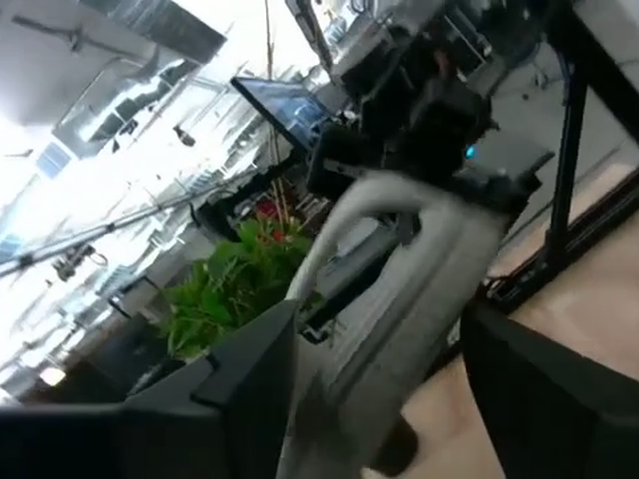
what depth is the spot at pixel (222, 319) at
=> About 54.5 cm
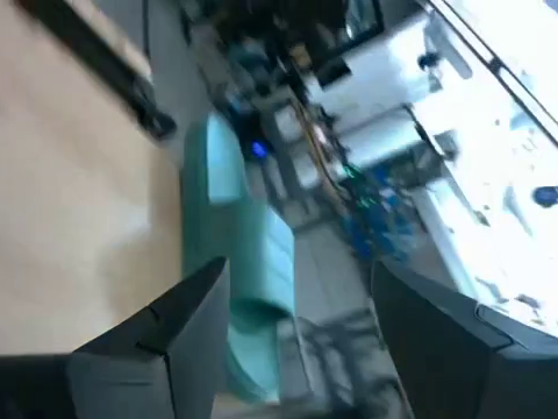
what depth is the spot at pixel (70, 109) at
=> About 22.8 cm
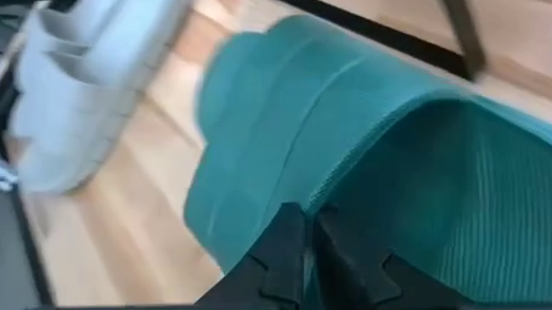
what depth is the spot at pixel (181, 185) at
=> About 29.5 cm
